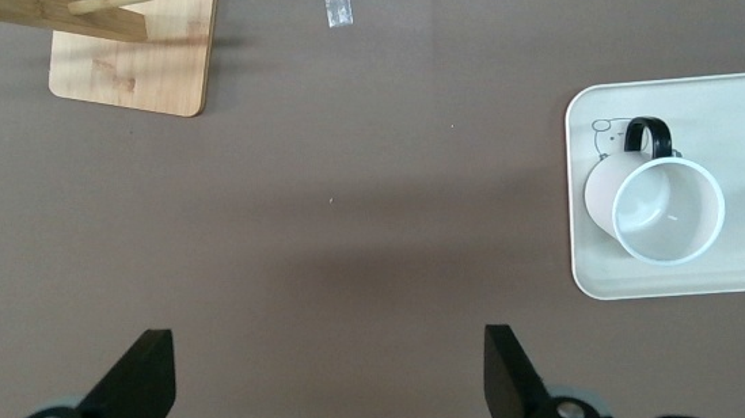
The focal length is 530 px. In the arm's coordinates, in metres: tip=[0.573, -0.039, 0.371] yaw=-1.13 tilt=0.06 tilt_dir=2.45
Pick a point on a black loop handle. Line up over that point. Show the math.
Black loop handle: at (661, 137)
Spot straight below the gripper: (377, 158)
Error right in the image ~ 0.253 m
Error up in the image ~ 0.025 m
Image right, in the arm's axes = (cos(yaw), sin(yaw)) = (cos(-1.13), sin(-1.13)) = (0.427, -0.904)
Image up, in the arm's axes = (-sin(yaw), cos(yaw)) = (0.904, 0.427)
Move = error right * image right + error up * image up = 0.253 * (0.427, -0.904) + 0.025 * (0.904, 0.427) = (0.131, -0.218) m
Goal = tip + move = (0.573, -0.039) + (0.131, -0.218) = (0.704, -0.257) m
Length of the move = sqrt(0.131**2 + (-0.218)**2) = 0.254 m
Lined up before moving (within 0.02 m)? 0.254 >= 0.02, so no
